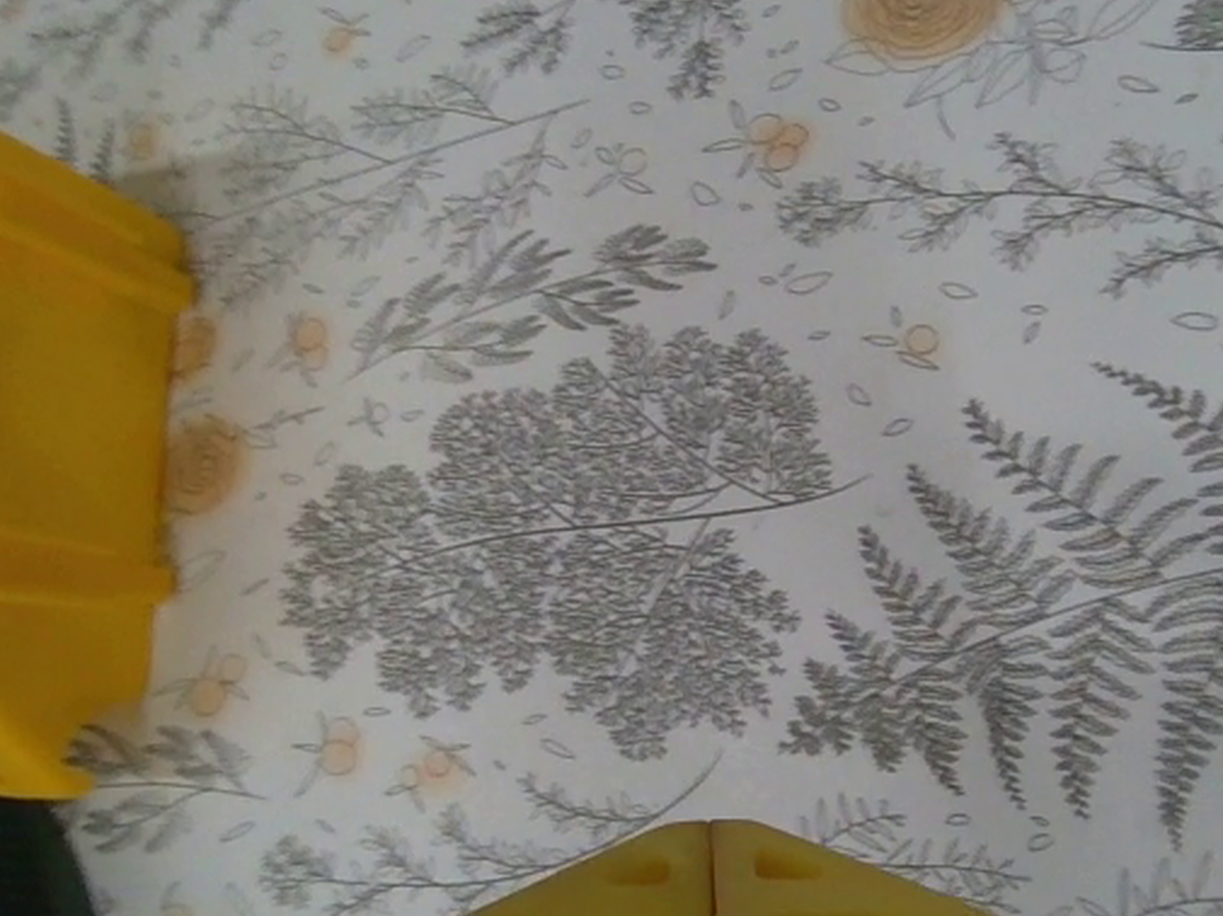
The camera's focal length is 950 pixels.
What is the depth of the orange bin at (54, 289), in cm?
24.6
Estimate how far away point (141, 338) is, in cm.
27.6
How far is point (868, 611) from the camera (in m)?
0.216
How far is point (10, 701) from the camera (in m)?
0.223
